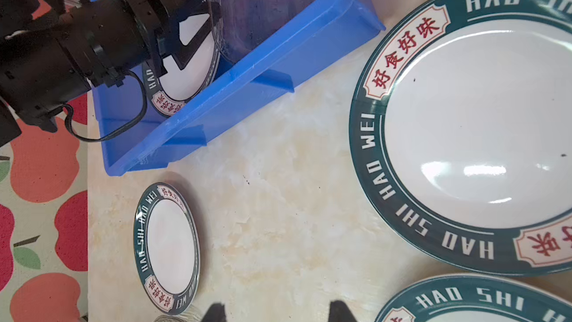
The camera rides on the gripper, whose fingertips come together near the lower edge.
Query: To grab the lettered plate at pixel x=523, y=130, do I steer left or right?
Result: right
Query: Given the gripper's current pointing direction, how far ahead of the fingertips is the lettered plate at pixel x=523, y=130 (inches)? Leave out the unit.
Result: 4.4
